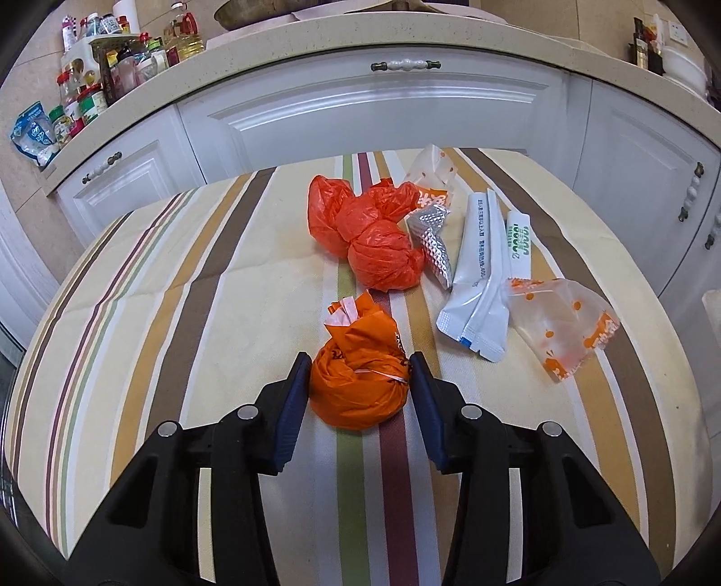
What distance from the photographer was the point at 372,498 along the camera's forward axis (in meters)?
0.097

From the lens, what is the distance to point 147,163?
14.41 inches

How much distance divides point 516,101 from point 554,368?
0.575m

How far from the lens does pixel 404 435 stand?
0.381 feet

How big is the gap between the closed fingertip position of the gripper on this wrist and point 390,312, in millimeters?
44

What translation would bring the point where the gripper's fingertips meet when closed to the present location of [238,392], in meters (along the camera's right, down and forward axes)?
(-0.070, 0.022, 0.009)

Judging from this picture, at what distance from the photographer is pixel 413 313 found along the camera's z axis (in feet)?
0.531

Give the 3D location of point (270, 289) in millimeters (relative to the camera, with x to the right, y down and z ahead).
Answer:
(-65, -2, 192)

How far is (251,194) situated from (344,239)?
0.211 metres

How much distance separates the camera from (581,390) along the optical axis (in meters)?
0.110

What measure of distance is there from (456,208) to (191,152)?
46.5cm

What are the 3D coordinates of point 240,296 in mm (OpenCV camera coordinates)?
(-89, 3, 191)

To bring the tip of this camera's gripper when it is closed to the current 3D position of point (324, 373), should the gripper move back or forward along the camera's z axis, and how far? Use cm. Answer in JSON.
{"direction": "back", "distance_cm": 2.8}

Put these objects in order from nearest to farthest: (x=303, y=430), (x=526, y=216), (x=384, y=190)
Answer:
1. (x=303, y=430)
2. (x=384, y=190)
3. (x=526, y=216)

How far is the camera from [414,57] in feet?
1.117

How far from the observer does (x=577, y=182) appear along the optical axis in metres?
0.497

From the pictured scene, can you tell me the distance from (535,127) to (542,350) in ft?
1.981

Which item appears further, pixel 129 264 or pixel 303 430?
pixel 129 264

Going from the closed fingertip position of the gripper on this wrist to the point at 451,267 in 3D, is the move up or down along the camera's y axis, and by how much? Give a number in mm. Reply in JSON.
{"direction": "up", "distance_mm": 52}

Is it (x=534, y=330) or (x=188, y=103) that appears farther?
(x=188, y=103)

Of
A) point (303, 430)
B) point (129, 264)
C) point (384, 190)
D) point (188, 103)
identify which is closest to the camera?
point (303, 430)

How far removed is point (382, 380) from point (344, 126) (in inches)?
18.18

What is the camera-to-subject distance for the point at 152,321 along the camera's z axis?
0.186m

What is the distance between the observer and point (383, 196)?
0.546ft

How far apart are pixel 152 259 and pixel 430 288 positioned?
0.970ft

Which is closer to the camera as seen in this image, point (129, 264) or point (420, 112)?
point (129, 264)

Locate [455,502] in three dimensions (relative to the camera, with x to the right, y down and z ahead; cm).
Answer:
(4.1, 9.1, 9.0)
